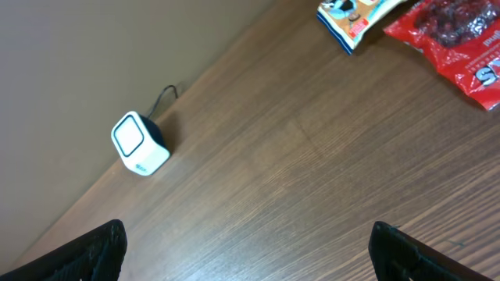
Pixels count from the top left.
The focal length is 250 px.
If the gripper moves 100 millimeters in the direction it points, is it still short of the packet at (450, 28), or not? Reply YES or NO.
YES
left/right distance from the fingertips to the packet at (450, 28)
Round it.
right by 25 centimeters
